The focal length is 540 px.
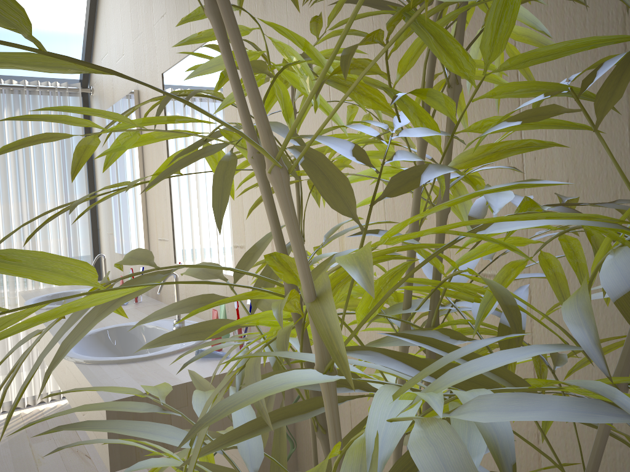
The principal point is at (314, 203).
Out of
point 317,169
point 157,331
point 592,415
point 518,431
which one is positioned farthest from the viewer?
point 157,331

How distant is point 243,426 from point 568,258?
0.25m

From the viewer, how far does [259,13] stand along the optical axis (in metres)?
1.66

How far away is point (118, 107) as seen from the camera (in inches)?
120

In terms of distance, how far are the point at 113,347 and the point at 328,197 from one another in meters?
2.04

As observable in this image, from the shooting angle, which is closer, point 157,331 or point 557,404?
point 557,404

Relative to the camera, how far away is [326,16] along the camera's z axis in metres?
1.37

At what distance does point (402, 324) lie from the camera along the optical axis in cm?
48

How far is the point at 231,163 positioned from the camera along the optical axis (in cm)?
44

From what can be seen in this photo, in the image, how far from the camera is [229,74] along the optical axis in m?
0.37

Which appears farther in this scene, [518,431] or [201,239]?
[201,239]

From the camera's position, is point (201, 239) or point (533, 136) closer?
point (533, 136)

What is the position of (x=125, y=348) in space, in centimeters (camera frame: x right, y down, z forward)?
(-73, 56, 212)

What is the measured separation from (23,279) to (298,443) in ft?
8.40

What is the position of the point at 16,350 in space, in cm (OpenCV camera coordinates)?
(-188, 93, 343)

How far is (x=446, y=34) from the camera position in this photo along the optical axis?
1.03 ft

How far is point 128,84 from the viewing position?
9.61ft

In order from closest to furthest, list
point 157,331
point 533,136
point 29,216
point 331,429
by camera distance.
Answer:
point 331,429 → point 533,136 → point 157,331 → point 29,216

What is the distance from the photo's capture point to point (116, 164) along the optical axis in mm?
3168

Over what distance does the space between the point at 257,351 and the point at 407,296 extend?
16 centimetres

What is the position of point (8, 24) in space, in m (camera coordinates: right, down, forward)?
(-0.10, -0.06, 0.18)

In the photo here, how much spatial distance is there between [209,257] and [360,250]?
6.45ft

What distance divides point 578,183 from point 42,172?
343 cm
